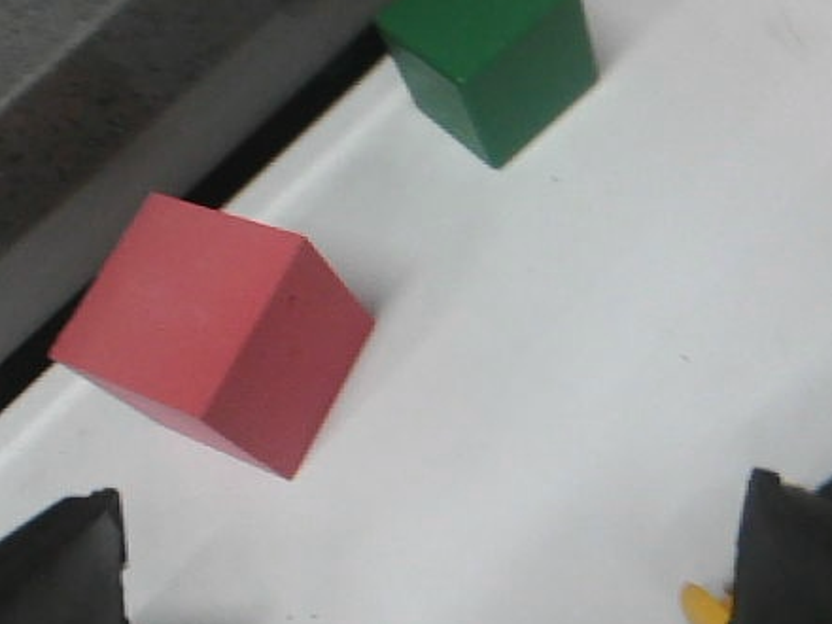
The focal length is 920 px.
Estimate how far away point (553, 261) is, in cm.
30.1
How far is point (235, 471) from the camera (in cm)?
30.5
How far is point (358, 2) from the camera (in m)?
0.336
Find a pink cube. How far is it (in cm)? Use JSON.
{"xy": [218, 322], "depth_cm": 25.8}
